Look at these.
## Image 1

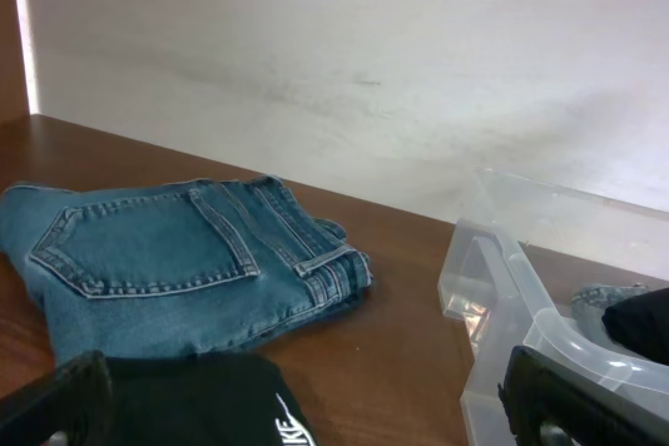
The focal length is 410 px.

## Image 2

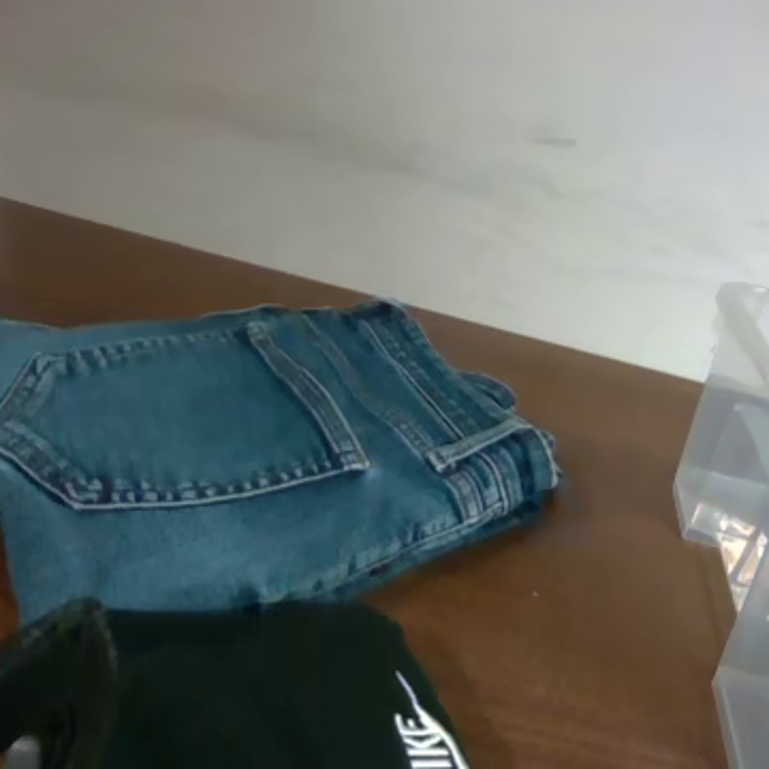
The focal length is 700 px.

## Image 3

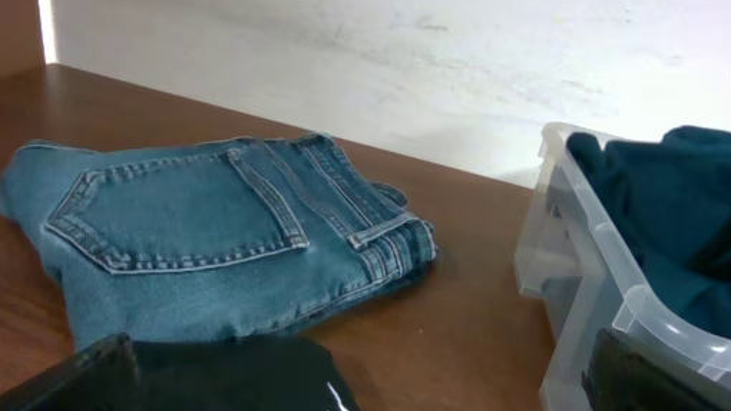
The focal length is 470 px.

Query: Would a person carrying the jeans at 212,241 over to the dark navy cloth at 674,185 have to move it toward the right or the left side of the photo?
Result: right
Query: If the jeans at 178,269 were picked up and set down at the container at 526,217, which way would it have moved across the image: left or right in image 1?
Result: right
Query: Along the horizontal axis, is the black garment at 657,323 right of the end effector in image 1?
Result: yes
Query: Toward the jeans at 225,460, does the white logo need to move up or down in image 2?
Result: up
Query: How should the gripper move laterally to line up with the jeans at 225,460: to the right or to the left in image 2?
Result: left
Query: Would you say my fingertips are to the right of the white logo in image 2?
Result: yes
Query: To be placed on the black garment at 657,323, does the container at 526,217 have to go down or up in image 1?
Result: down
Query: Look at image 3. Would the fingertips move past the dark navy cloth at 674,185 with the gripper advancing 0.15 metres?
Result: no
